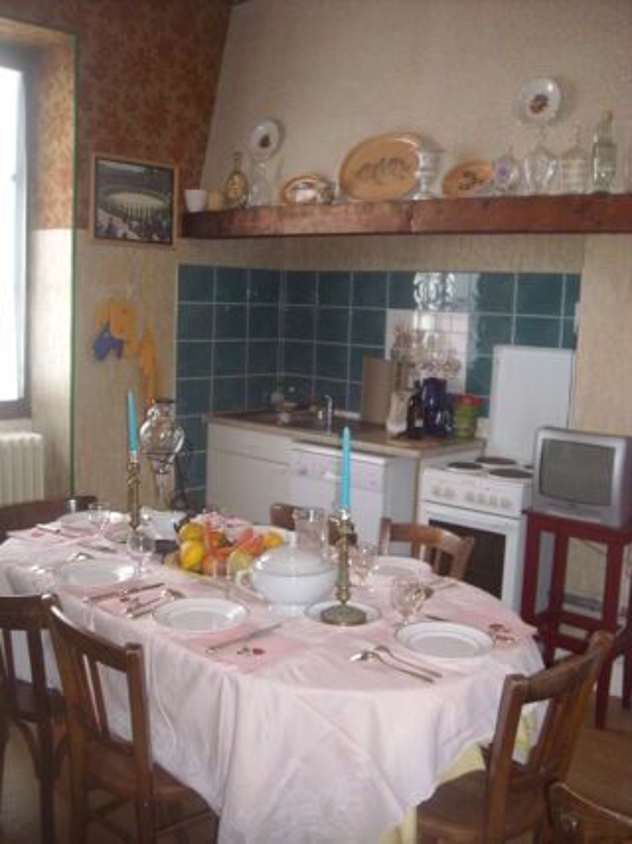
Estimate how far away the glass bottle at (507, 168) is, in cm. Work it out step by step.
Endpoints: (509, 149), (509, 193)
Physical size ≈ 16.4 cm
Size in pixels = 193 - 149 = 44 px
Focal length ≈ 850 px
Depth = focal length · physical size / size in pixels = 850 · 16.4 / 44 = 316.8 cm
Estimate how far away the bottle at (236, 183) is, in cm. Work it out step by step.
Endpoints: (236, 152), (236, 207)
Physical size ≈ 28.1 cm
Size in pixels = 207 - 152 = 55 px
Depth = focal length · physical size / size in pixels = 850 · 28.1 / 55 = 434.3 cm
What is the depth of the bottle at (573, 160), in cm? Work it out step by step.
Endpoints: (576, 127), (576, 194)
Physical size ≈ 25.8 cm
Size in pixels = 194 - 127 = 67 px
Depth = focal length · physical size / size in pixels = 850 · 25.8 / 67 = 327.3 cm
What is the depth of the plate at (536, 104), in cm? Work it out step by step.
Endpoints: (539, 77), (539, 126)
Physical size ≈ 18.1 cm
Size in pixels = 126 - 77 = 49 px
Depth = focal length · physical size / size in pixels = 850 · 18.1 / 49 = 314.0 cm
